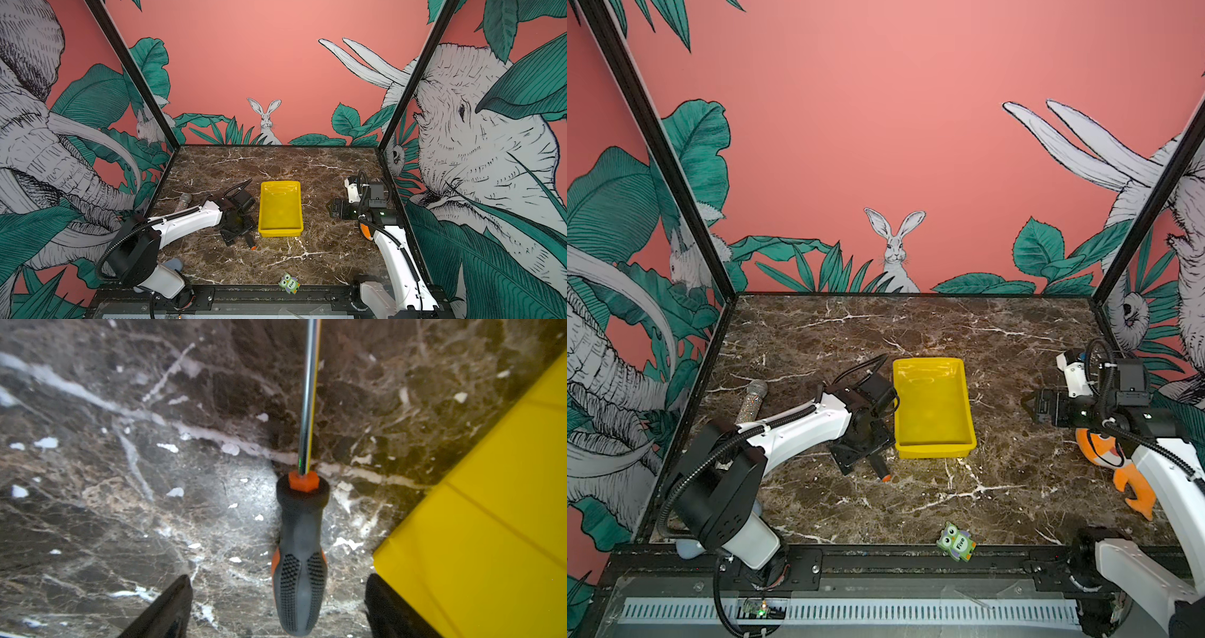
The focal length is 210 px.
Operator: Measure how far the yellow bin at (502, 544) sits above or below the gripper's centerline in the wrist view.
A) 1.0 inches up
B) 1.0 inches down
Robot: A
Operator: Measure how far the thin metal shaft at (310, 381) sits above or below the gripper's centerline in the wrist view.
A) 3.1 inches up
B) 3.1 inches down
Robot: A
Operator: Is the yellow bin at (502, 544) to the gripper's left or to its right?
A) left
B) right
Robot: B
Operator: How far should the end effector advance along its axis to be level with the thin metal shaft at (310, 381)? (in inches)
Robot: 0.9 inches
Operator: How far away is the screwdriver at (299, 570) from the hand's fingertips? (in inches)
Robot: 0.6 inches
